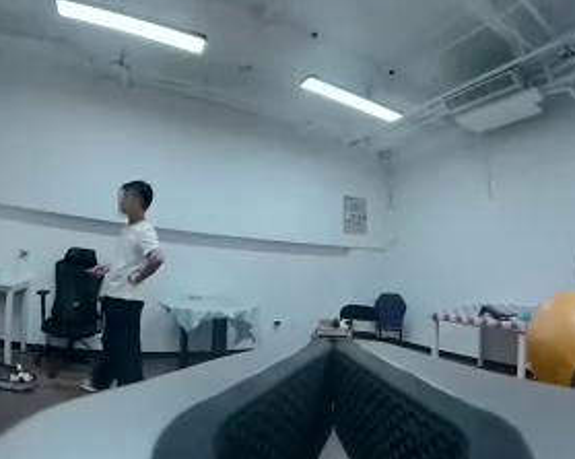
Now determine: the spot at column 446, row 163 or the spot at column 378, row 108, which is farther from the camera?

The spot at column 446, row 163.

Now determine: the spot at column 332, row 159 or the spot at column 200, row 223, which is farther from the camera?

The spot at column 332, row 159.

Now determine: the spot at column 178, row 297 or the spot at column 487, row 33, which is farther from the camera?

The spot at column 178, row 297.

Give me the range from the camera to the spot at column 489, row 99. Answer in centimeters.

Around 286 centimetres.

